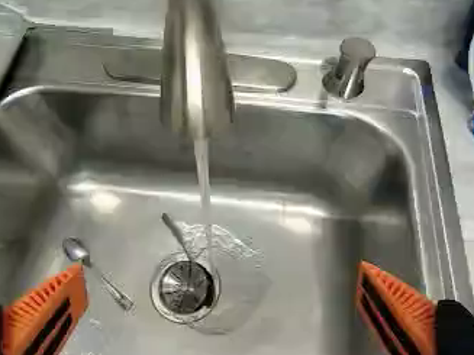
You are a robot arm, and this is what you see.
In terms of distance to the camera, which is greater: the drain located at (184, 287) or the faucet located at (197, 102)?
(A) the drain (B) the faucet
(A)

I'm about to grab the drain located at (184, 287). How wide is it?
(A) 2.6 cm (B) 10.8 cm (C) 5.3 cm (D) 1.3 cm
(B)

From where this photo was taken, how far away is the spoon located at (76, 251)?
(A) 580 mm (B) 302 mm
(A)

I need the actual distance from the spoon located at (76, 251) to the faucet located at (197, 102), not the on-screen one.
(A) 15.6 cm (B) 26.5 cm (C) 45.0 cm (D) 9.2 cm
(C)

